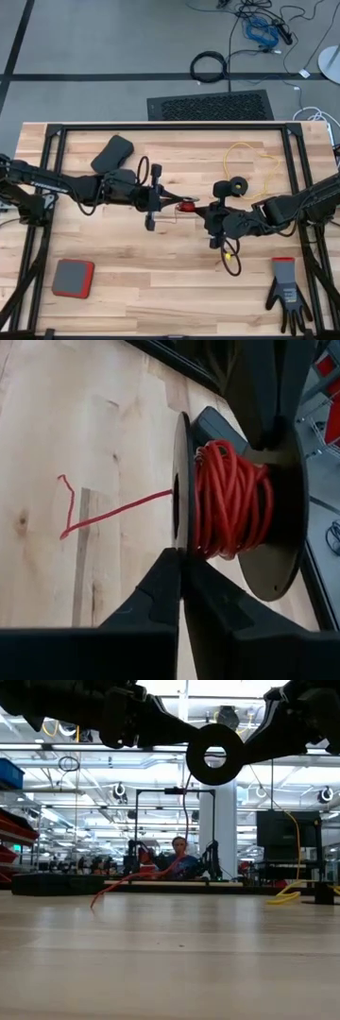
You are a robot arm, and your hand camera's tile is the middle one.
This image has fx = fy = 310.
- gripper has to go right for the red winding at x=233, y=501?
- Yes.
